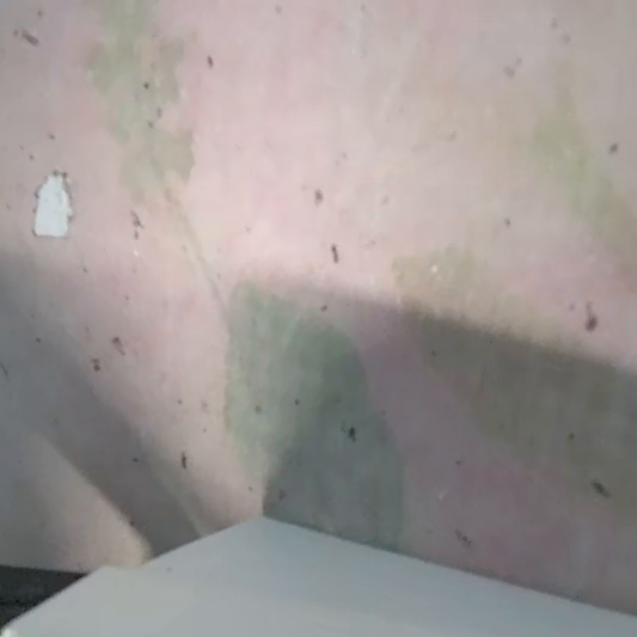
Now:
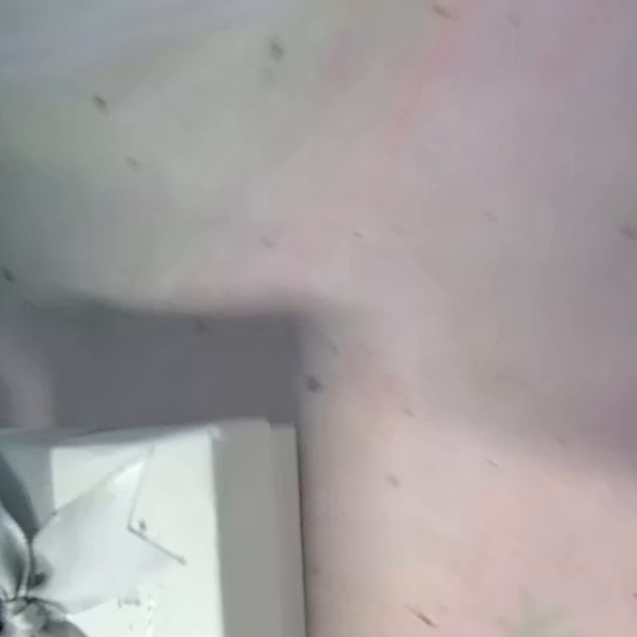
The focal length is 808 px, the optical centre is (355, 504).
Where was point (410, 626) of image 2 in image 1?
[20, 57]
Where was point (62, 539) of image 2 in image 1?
moved
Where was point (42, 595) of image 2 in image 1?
moved
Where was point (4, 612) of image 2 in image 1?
moved
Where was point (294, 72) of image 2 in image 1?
out of view
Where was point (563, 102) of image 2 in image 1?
out of view
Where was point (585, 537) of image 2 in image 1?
out of view
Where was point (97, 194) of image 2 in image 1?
out of view
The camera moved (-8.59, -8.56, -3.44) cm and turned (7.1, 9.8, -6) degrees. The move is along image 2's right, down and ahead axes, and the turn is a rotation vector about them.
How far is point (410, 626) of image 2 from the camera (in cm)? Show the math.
Same point in image 1: (20, 57)
Lens distortion: small, but non-square pixels can throw off triangulation
Depth: about 17.0 cm
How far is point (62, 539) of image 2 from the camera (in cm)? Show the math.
Same point in image 1: it moved, so can't triangulate
Depth: about 16.0 cm
